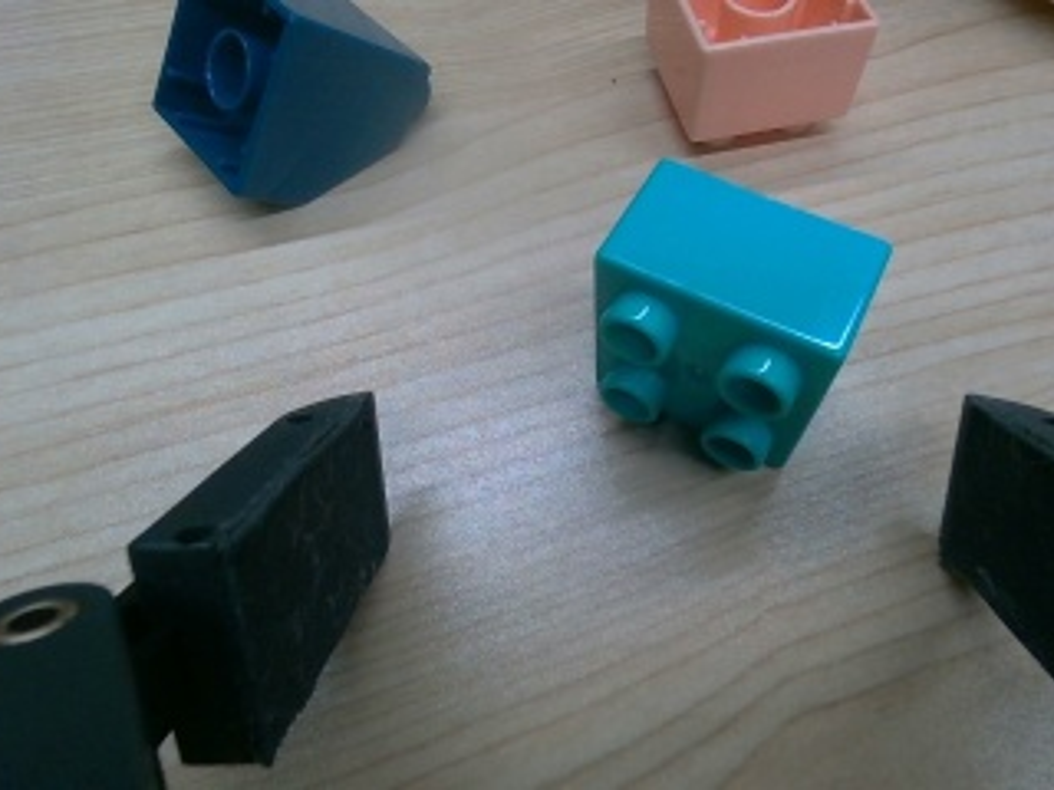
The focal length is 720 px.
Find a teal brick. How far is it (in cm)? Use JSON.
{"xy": [739, 314], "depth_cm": 8.3}
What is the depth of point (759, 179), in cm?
13.6
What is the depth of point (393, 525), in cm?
10.4
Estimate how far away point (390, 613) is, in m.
0.098
